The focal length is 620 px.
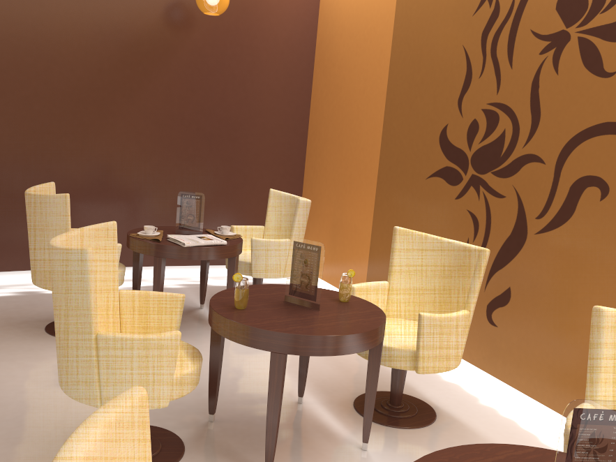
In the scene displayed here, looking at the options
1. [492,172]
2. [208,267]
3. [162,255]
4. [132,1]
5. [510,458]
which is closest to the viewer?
[510,458]

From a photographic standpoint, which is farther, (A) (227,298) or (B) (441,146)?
(B) (441,146)

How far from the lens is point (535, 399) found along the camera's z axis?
3677 mm

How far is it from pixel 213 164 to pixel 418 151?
2332 millimetres

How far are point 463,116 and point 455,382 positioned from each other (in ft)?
5.96

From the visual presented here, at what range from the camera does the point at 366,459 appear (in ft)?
9.86

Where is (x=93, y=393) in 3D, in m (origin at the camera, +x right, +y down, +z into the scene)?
(-0.87, 0.66, 2.50)

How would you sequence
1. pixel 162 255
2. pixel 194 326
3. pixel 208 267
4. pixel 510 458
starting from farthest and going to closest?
1. pixel 208 267
2. pixel 194 326
3. pixel 162 255
4. pixel 510 458

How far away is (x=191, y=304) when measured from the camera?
17.4ft

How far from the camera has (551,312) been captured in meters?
3.58

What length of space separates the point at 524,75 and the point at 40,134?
13.1 feet

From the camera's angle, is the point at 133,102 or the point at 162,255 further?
the point at 133,102

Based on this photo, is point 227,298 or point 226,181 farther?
point 226,181

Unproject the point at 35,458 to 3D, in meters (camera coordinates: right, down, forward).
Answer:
(-1.21, 1.01, 2.74)

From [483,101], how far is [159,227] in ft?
8.72

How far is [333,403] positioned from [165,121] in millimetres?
3477

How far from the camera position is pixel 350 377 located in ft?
13.2

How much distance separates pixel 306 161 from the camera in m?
6.66

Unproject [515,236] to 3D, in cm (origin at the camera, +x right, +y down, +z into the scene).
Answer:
(128, 3, 385)

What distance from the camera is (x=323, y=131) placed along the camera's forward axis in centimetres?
630

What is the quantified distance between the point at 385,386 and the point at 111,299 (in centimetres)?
182

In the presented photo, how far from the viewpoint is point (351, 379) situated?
3.99 meters

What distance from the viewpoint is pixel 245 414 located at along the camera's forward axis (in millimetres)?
3361
